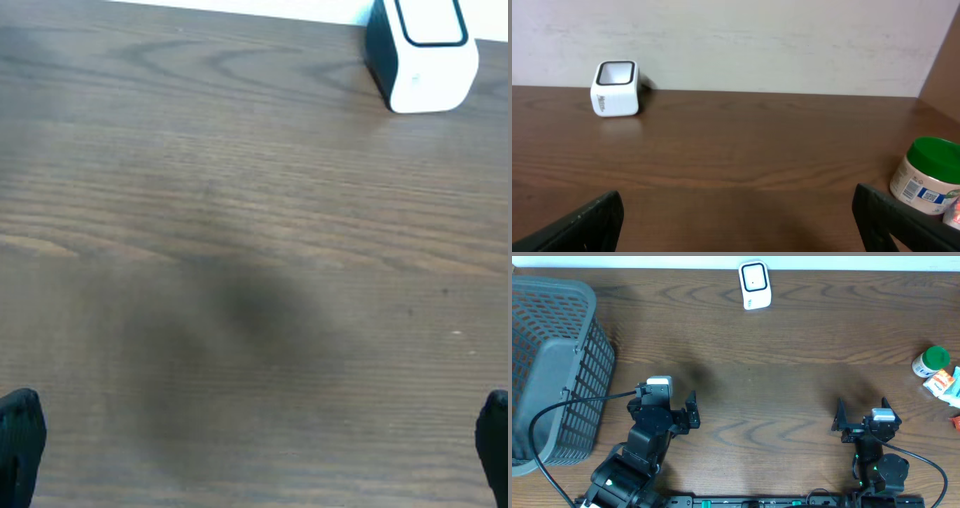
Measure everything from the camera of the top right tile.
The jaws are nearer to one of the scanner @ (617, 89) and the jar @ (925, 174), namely the jar.
